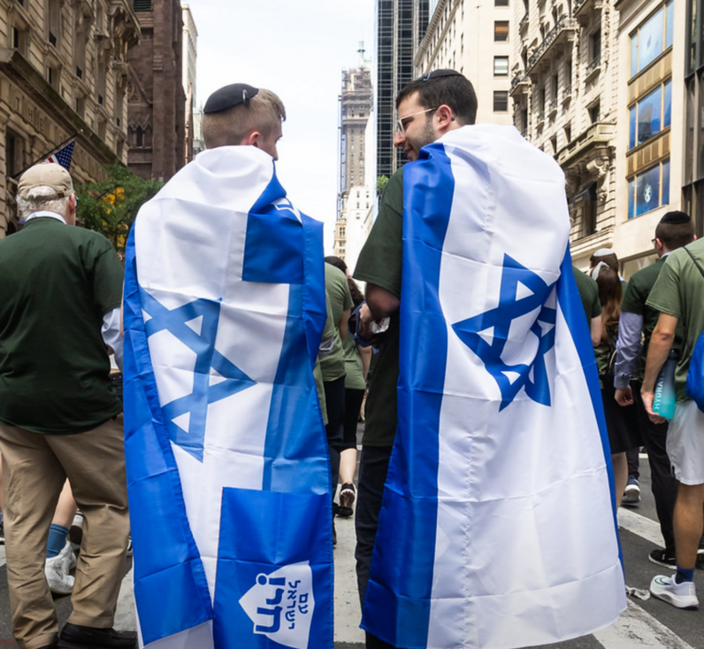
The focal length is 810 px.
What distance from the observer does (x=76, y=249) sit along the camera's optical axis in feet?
10.6

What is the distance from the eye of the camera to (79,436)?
330 centimetres

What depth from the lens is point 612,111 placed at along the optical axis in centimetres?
2934

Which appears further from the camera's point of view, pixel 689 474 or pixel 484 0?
pixel 484 0

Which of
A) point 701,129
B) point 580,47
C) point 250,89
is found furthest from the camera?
point 580,47

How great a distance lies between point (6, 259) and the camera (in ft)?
10.7

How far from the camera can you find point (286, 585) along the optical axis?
236 centimetres

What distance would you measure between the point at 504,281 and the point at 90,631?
2.19 m

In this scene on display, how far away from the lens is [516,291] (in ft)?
8.20

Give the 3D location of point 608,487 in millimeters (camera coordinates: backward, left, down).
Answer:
(-2553, -810, 513)

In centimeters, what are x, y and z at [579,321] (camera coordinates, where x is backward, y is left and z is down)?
(-262, -74, -1)

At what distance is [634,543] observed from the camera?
17.8 feet

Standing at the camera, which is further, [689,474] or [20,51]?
[20,51]

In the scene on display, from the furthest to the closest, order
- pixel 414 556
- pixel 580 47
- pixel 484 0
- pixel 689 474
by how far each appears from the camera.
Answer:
1. pixel 484 0
2. pixel 580 47
3. pixel 689 474
4. pixel 414 556

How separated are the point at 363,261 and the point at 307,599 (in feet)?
3.35

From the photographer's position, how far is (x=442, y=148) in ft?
8.27

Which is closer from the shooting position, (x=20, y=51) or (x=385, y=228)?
(x=385, y=228)

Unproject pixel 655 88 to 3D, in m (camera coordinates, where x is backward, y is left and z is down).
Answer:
(-25.23, -9.47, -7.33)

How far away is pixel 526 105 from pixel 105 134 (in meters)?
21.5

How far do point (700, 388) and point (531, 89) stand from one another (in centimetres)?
4028

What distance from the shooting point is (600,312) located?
5355 millimetres

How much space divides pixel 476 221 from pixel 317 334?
604 mm

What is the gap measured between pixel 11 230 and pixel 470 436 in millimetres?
24944
